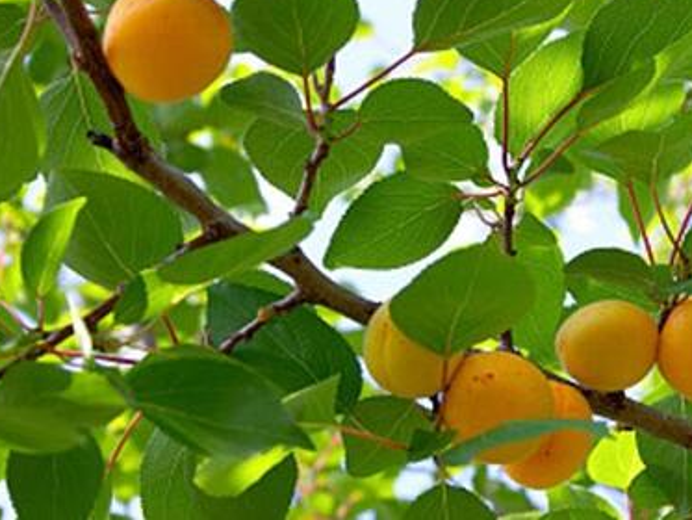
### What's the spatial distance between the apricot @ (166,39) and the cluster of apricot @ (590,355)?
18.7 centimetres.

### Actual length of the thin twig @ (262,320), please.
3.4 centimetres.

